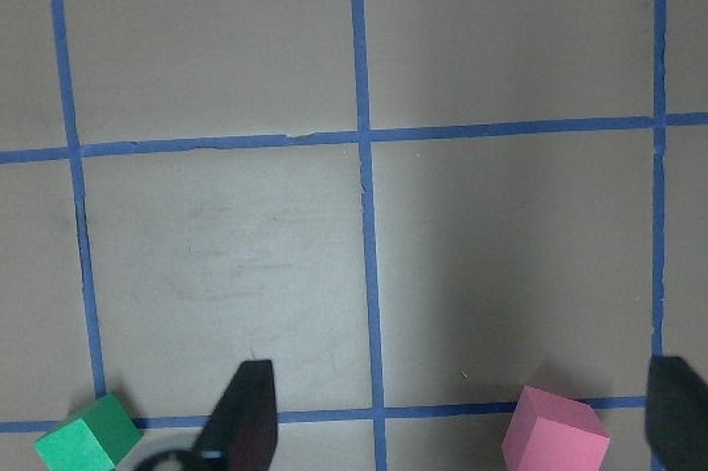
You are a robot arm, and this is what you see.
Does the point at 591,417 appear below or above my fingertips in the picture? In the picture, the point at 591,417 is below the fingertips.
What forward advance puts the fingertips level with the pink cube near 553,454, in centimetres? 27.8 cm from the fingertips.
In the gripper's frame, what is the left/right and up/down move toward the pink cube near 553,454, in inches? The gripper should go 3.4 in to the right and 7.9 in down.
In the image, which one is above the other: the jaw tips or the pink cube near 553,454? In the image, the jaw tips are above the pink cube near 553,454.
